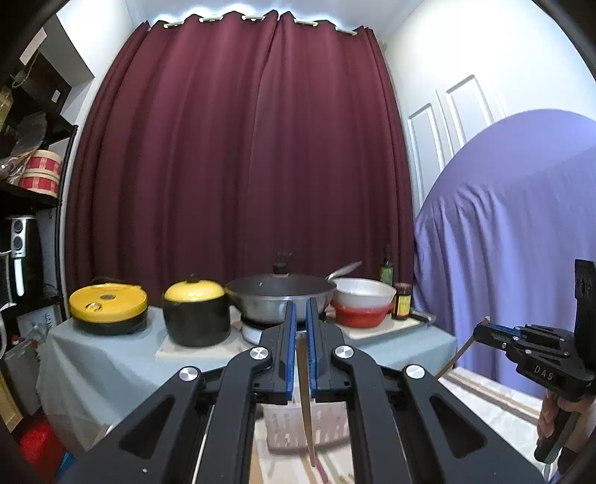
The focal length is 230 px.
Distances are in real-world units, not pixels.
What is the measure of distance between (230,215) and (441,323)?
3.413 ft

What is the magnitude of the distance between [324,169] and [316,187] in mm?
98

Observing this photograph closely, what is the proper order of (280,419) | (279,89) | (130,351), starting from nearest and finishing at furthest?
(280,419)
(130,351)
(279,89)

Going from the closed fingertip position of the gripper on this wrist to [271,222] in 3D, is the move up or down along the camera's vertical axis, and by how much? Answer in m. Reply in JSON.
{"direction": "up", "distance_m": 0.158}

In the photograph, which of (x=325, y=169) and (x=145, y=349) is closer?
(x=145, y=349)

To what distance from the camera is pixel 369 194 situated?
1.101 metres

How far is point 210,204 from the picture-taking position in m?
0.927

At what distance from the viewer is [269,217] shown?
0.976 meters

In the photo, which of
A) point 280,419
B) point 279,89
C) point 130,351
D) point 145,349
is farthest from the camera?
point 279,89

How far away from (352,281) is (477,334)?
27.28 inches

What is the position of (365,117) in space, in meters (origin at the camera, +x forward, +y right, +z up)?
(1.033, 0.345, 0.713)

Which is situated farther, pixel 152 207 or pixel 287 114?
pixel 287 114

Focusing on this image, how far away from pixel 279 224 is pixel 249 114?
541 millimetres

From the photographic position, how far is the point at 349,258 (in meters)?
1.112

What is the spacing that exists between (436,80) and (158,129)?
141.0 cm

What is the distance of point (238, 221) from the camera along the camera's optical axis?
0.974 m

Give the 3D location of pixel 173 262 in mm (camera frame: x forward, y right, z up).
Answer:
(908, -575, -52)

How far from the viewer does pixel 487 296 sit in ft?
1.964

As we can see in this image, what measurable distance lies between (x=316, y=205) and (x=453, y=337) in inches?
32.04

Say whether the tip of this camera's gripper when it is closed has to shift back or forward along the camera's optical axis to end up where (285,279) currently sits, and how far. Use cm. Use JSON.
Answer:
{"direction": "forward", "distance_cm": 51.9}

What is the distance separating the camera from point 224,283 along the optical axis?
0.990 m

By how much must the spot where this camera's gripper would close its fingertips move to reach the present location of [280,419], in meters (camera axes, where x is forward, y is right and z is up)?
(0.176, -0.035, -0.249)

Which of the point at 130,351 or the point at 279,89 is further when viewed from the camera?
the point at 279,89

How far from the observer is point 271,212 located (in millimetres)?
978

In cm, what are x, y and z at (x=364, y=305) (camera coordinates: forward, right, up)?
(65.2, 18.9, -16.5)

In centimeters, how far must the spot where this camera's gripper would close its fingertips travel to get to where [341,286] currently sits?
72.3

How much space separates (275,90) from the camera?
916 millimetres
